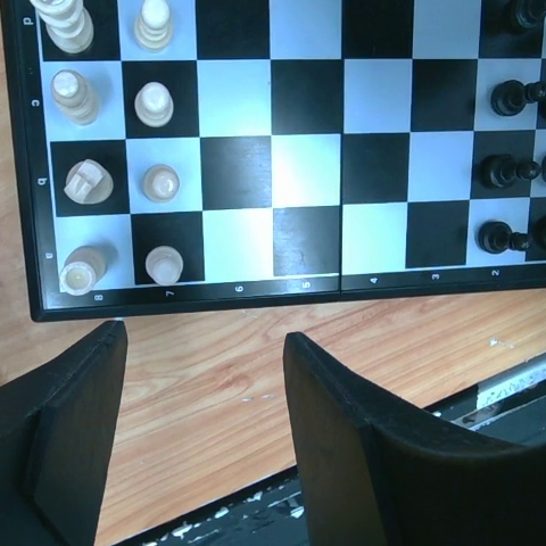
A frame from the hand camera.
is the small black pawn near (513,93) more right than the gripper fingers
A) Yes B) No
A
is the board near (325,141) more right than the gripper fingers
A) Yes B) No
A
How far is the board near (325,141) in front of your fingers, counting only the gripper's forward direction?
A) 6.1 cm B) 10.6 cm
B
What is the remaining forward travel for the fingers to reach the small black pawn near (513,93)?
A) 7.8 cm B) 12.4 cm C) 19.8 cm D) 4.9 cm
B
